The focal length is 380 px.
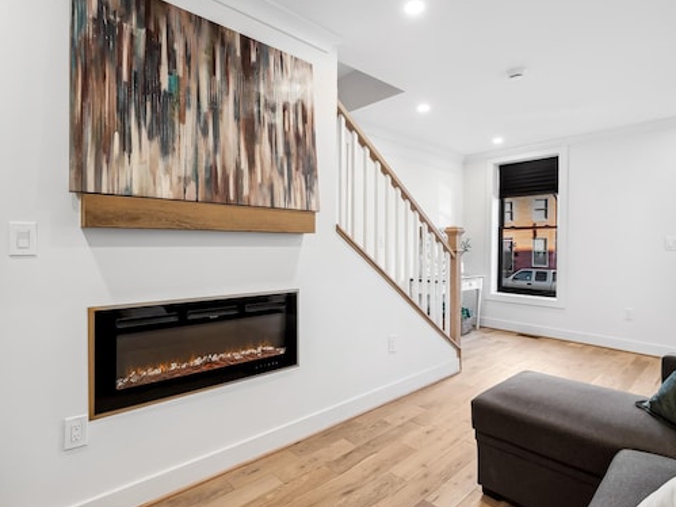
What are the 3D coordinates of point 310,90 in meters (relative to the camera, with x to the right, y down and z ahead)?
(-0.17, -1.03, 2.41)

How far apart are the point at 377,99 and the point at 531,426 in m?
2.99

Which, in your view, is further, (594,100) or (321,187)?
(594,100)

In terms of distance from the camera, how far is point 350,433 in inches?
98.6

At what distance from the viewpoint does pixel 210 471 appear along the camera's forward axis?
1.99 metres

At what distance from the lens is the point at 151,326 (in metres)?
1.82

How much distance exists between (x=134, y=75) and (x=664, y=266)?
5.19m

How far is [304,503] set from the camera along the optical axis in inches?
71.9

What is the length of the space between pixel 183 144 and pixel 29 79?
2.00 ft

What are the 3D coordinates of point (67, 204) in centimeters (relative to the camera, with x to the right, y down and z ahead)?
(-113, -21, 158)

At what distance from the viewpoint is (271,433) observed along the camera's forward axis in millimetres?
2255

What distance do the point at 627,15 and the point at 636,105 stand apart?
1884 mm

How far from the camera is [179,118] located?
5.95 ft

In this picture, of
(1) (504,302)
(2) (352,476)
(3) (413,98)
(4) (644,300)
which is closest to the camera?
(2) (352,476)

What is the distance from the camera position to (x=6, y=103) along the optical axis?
1456mm

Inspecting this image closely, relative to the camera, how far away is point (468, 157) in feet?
19.2

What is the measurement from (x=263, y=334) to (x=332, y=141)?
4.41 ft

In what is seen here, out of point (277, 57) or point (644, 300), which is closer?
point (277, 57)

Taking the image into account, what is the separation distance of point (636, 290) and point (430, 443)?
3.55 metres

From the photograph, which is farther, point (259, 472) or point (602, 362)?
point (602, 362)

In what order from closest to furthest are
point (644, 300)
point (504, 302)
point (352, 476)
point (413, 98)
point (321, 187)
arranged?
1. point (352, 476)
2. point (321, 187)
3. point (413, 98)
4. point (644, 300)
5. point (504, 302)

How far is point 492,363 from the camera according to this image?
156 inches

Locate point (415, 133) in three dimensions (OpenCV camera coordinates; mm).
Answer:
(955, -1487, 4758)
